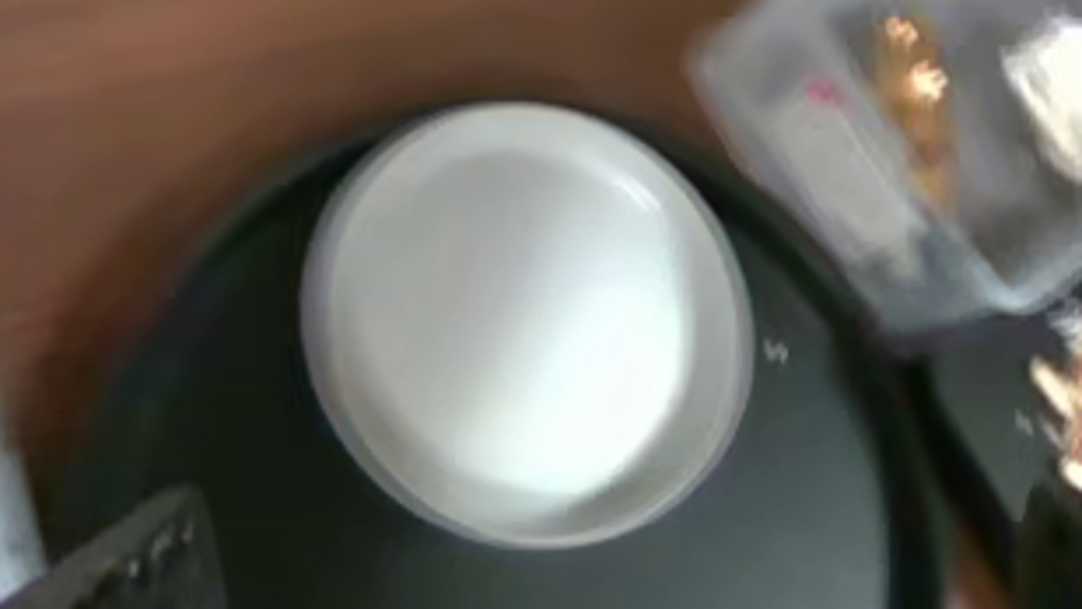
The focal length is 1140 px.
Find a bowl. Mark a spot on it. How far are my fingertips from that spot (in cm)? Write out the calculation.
Where the fingertips would meet: at (614, 547), depth: about 9.5 cm
Bowl: at (526, 295), depth: about 48.6 cm
Forward = object depth - fingertip depth = 48.6 - 9.5 = 39.1 cm
Right of the fingertips: about -4.1 cm
Down from the fingertips: about 3.1 cm
Straight-line distance = sqrt(forward^2 + right^2 + down^2) = sqrt(39.1^2 + (-4.1)^2 + 3.1^2) = 39.4 cm
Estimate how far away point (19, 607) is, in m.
0.072
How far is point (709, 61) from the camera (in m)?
0.573
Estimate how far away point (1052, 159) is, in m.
0.634
